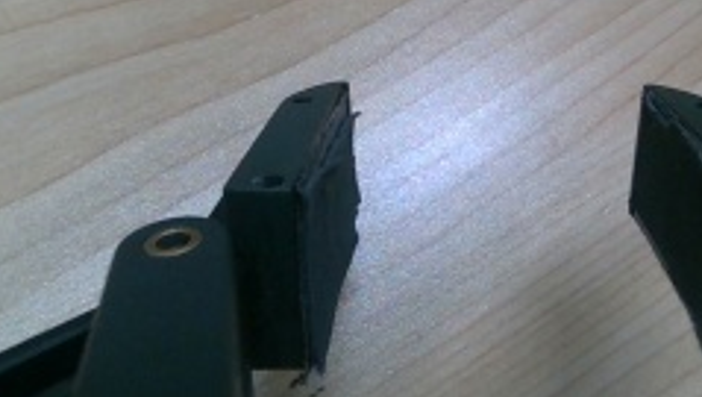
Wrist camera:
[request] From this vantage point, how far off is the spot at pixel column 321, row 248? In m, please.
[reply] roughly 0.084 meters
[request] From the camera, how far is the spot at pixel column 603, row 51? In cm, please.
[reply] roughly 13.8 centimeters
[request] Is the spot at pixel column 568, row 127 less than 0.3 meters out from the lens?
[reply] yes
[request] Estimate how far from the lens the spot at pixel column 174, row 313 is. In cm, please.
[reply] roughly 6.5 centimeters
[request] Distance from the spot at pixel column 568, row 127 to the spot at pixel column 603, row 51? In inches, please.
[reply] roughly 0.9 inches
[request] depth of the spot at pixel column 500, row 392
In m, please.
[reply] roughly 0.109 meters
